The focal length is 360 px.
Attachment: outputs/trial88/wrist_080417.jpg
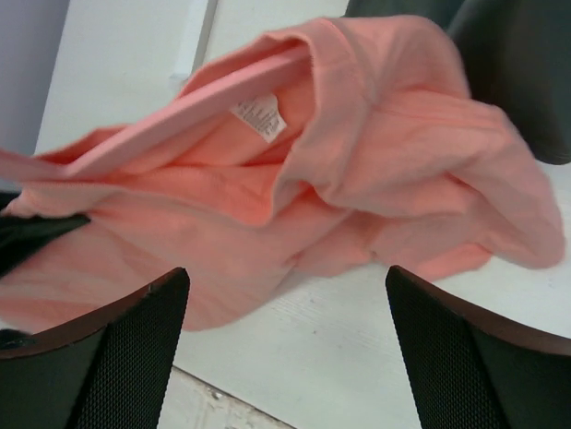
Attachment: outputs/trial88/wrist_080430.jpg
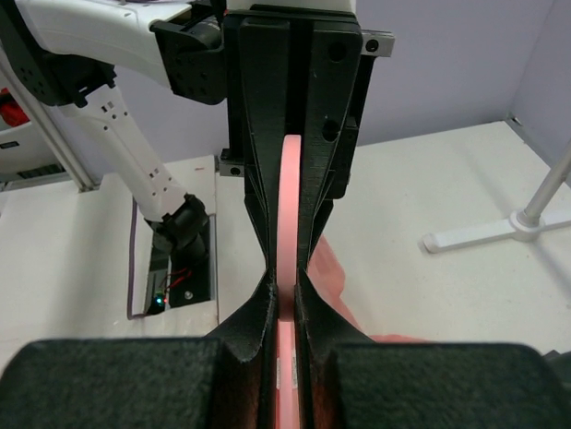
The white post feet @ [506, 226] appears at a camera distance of 627mm.
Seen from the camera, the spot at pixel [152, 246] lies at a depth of 708mm.
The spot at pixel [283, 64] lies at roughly 158mm from the camera.
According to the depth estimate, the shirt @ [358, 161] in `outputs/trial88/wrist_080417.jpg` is 222mm from the camera.
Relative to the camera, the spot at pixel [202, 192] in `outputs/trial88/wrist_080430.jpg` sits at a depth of 792mm.
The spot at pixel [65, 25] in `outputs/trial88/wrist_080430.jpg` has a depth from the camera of 340mm.
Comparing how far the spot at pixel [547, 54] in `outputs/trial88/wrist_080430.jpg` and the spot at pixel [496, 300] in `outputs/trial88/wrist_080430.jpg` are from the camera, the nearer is the spot at pixel [496, 300] in `outputs/trial88/wrist_080430.jpg`.
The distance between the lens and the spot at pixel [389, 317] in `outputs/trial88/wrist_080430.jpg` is 560mm.
